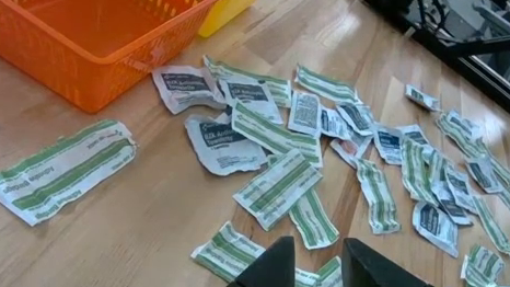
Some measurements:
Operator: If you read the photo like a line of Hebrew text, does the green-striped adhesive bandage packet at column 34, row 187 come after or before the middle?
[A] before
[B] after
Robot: [B] after
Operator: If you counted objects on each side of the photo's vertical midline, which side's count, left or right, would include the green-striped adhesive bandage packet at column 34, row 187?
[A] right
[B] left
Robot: [B] left
